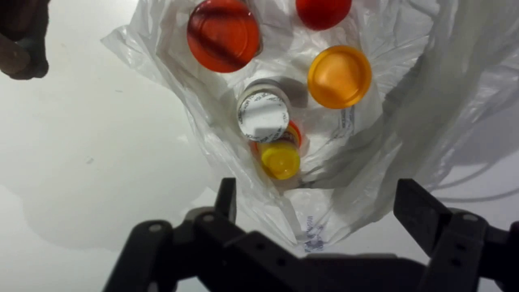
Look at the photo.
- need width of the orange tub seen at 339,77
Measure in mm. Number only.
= 51
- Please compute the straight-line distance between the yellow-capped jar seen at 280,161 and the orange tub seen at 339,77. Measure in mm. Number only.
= 92
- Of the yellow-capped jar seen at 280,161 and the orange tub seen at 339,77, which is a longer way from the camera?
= yellow-capped jar
